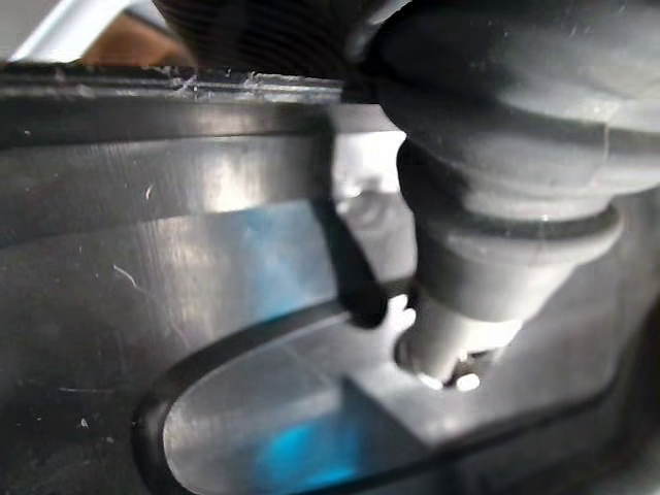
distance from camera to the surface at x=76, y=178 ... 0.070 m.
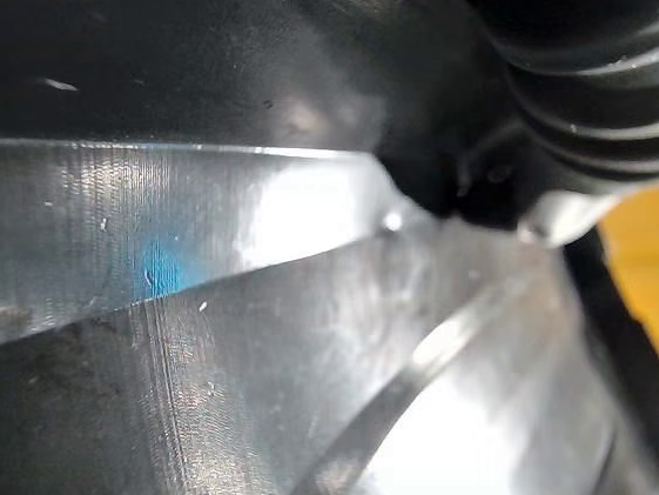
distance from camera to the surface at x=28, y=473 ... 0.065 m.
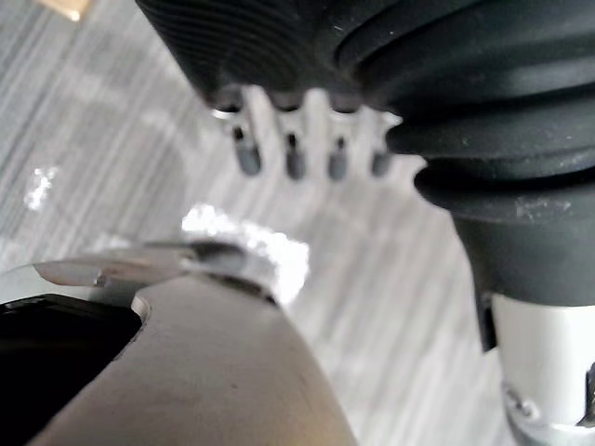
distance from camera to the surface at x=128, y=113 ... 0.512 m.
